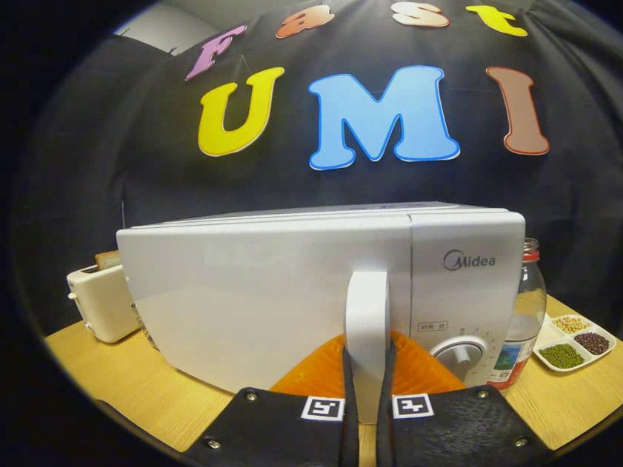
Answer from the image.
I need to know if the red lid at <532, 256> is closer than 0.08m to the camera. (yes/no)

no

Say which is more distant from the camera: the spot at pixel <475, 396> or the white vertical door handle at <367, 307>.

the white vertical door handle at <367, 307>

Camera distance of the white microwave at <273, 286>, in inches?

about 6.2in

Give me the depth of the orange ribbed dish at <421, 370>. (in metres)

about 0.085m

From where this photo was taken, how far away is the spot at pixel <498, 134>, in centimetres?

about 37.6cm

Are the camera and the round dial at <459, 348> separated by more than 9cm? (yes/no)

yes

